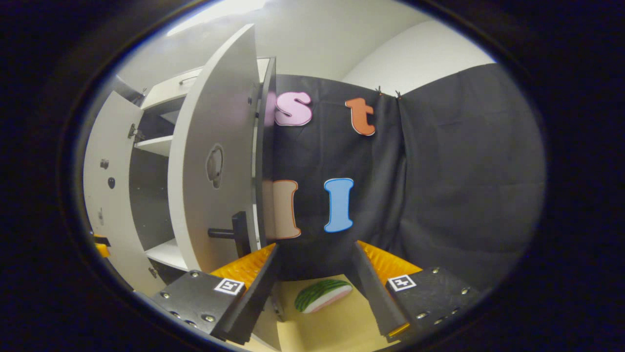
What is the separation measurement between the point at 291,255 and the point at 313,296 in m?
0.293

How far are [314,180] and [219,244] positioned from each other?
25.43 inches

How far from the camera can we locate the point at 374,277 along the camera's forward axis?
7.7cm

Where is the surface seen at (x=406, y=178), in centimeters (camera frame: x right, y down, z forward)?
(60.7, -1.0, 88.0)

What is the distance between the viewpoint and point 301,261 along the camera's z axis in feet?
2.439

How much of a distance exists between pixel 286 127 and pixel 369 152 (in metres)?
0.484

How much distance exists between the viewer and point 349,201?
80.7 centimetres

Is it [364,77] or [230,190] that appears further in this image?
[364,77]

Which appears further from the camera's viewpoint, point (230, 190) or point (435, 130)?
point (435, 130)

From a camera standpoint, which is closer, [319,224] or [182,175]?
[182,175]

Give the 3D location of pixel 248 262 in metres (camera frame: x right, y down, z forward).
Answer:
(-0.052, 0.076, 0.102)

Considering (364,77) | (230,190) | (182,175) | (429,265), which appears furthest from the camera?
(364,77)

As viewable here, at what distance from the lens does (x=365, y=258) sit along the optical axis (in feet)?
0.347

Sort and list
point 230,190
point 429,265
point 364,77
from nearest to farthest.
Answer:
point 230,190, point 429,265, point 364,77

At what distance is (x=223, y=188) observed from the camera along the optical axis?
164 millimetres

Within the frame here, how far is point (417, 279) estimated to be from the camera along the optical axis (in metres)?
0.057

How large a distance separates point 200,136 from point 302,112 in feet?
2.388

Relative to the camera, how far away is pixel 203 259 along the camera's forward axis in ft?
0.287

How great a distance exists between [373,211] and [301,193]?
16.99 inches

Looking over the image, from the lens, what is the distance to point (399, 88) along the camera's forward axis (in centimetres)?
97.9

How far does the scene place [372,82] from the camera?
4.323 ft

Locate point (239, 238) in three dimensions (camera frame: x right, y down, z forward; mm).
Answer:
(-64, 58, 116)

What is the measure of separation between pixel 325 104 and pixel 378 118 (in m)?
0.367
